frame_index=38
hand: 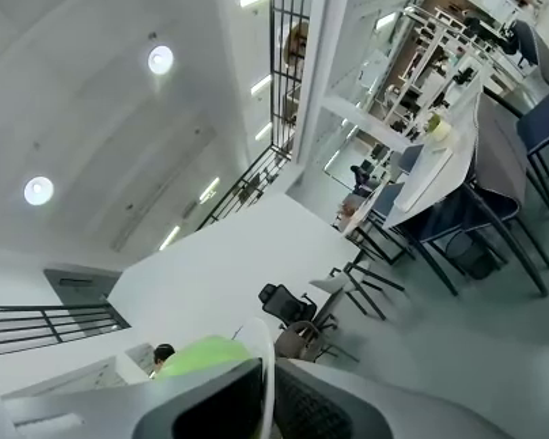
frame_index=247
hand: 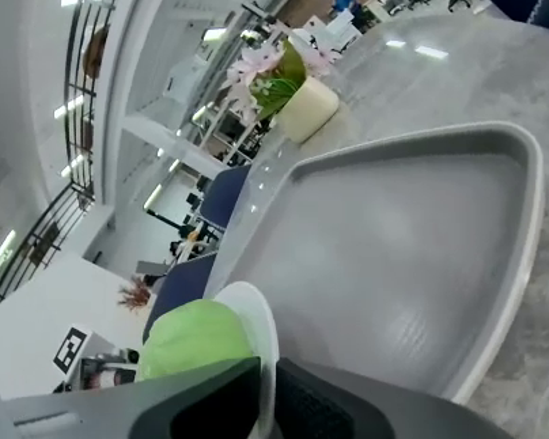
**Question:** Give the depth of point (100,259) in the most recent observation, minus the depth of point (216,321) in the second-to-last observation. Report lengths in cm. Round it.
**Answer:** 53 centimetres

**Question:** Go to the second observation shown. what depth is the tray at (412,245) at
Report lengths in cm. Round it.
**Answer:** about 11 centimetres

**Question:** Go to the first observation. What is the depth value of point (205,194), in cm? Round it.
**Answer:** about 621 centimetres

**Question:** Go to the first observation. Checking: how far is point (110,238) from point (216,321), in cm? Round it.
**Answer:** about 411 centimetres

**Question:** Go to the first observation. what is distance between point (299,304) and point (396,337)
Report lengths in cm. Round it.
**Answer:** about 176 centimetres

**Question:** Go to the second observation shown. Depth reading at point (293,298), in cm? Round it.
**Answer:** about 17 centimetres

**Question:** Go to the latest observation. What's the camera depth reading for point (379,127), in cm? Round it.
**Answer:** about 22 centimetres

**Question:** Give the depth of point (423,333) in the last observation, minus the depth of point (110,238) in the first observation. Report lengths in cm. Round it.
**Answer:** -477 centimetres

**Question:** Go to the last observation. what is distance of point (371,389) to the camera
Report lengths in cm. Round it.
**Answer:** about 6 centimetres

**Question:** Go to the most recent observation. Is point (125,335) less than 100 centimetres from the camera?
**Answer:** no

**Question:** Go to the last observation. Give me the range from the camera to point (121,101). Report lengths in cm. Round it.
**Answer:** about 245 centimetres

